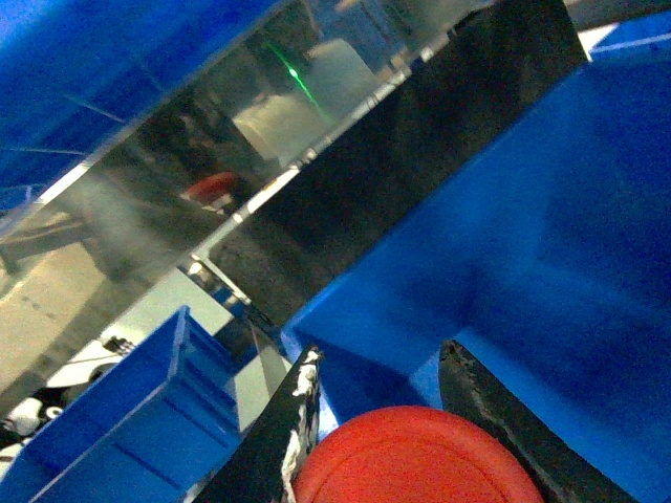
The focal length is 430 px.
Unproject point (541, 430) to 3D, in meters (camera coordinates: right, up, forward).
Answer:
(0.032, -0.028, 0.068)

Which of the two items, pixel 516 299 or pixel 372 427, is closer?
pixel 372 427

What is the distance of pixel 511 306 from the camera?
0.516m

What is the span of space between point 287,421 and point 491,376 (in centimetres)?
4.0

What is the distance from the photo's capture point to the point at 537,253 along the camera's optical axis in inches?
20.97

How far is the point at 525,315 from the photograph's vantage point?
0.497 meters

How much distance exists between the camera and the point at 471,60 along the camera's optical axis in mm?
446

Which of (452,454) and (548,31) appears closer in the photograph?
(452,454)

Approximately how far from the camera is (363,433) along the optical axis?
70mm

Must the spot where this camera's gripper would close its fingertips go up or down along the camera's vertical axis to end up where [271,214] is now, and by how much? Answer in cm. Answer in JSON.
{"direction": "up", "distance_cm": 6.8}

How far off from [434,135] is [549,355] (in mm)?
266

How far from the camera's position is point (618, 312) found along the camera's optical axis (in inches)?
17.13

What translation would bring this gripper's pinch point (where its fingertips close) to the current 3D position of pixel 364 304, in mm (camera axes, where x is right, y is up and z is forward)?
(13, -25, 344)

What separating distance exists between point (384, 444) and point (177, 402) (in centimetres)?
64.6

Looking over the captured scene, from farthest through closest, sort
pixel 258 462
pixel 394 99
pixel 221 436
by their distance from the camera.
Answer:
pixel 221 436
pixel 394 99
pixel 258 462

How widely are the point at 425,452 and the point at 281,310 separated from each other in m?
0.403

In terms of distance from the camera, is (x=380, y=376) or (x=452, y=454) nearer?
(x=452, y=454)

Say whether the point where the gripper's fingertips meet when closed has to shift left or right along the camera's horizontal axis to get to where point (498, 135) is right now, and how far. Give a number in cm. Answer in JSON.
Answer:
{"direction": "right", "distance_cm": 15.7}

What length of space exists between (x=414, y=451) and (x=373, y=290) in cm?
37.9

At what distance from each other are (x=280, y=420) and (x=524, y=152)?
45.7 cm

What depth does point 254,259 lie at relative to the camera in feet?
1.427

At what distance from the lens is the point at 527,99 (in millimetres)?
474

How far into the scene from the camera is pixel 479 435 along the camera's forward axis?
0.237ft

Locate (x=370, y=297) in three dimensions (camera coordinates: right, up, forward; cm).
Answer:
(2.8, -4.0, 44.4)

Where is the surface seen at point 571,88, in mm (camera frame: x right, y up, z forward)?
(238, 178, 437)

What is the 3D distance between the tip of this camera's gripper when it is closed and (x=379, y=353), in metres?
0.388

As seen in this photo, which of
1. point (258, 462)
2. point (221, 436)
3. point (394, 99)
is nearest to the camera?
point (258, 462)
